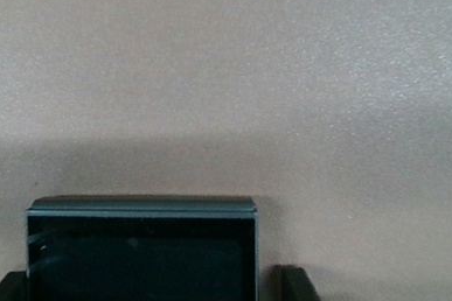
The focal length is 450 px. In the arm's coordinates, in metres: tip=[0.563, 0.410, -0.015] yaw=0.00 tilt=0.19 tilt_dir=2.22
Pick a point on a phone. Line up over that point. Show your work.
Phone: at (140, 295)
Where the gripper would land: (157, 280)
Error right in the picture ≈ 0.001 m
Error up in the picture ≈ 0.005 m (as if seen from straight overhead; perspective puts the point's pixel below the landing spot)
Picture right, in the arm's axes = (cos(yaw), sin(yaw)) = (cos(0.00), sin(0.00)) = (1.000, 0.000)
Picture up, in the arm's axes = (-sin(yaw), cos(yaw)) = (0.000, 1.000)
Move = error right * picture right + error up * picture up = 0.001 * (1.000, 0.000) + 0.005 * (0.000, 1.000) = (0.001, 0.005) m
Target = tip + move = (0.563, 0.410) + (0.001, 0.005) = (0.564, 0.415) m
Distance to move = sqrt(0.001^2 + 0.005^2) = 0.005 m
Already lined up (within 0.02 m)? 0.005 < 0.02, so yes
